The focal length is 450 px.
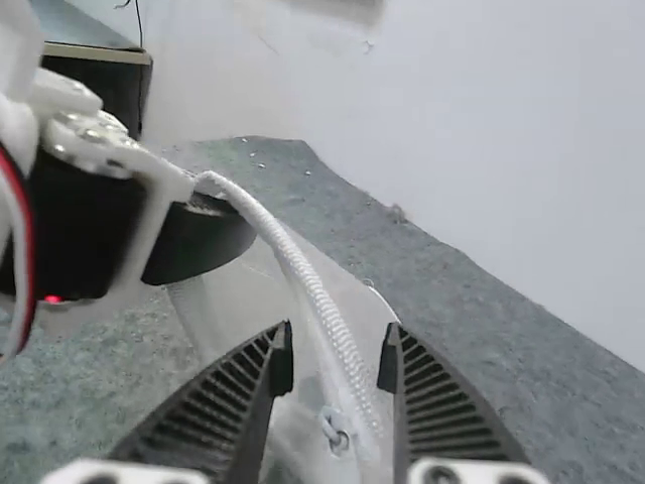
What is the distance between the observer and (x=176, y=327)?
0.300m

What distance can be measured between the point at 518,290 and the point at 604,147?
0.150m

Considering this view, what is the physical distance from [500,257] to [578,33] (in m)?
0.224

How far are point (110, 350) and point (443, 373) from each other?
0.236m

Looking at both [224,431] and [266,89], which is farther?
[266,89]

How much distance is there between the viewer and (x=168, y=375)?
27.0 centimetres

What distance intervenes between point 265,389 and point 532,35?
0.483m

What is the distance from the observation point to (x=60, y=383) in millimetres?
250

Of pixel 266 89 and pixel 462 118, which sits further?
pixel 266 89

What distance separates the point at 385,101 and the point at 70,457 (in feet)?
1.692

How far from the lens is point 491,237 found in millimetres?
467

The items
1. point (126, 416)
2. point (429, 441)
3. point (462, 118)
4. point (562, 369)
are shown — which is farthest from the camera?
point (462, 118)

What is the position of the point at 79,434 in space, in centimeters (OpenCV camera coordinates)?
(-12.7, 9.7, 23.1)

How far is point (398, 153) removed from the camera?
57.8cm

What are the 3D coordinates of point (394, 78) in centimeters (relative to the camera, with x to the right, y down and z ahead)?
(8.2, -21.2, 58.7)

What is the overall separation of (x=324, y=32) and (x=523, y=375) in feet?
1.821

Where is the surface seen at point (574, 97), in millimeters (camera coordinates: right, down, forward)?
(231, -137, 431)

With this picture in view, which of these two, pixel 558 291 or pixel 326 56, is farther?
pixel 326 56

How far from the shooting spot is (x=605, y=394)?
341 millimetres

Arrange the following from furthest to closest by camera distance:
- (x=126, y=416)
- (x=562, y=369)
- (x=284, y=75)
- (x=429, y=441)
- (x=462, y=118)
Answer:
1. (x=284, y=75)
2. (x=462, y=118)
3. (x=562, y=369)
4. (x=126, y=416)
5. (x=429, y=441)

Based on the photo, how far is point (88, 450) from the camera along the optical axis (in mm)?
225

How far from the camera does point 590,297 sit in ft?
1.332

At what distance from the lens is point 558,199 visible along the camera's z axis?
432 millimetres
